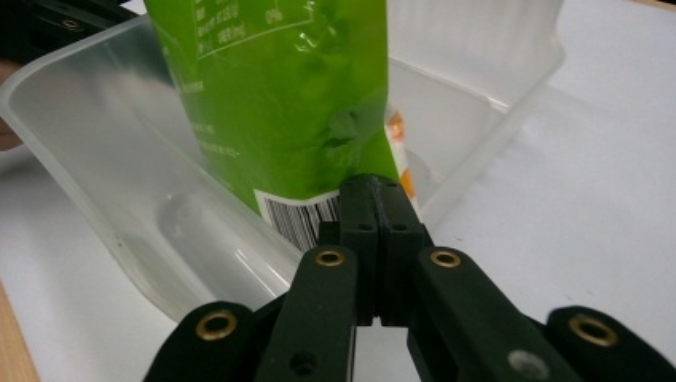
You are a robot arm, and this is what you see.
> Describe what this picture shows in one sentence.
A black gripper is at a green plastic pouch with a barcode, which is in a clear plastic container on a white surface.
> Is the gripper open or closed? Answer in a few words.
It looks closed.
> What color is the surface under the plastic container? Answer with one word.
White
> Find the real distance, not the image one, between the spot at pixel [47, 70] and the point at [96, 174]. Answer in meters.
about 0.05 meters
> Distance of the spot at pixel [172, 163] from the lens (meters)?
about 0.19 meters
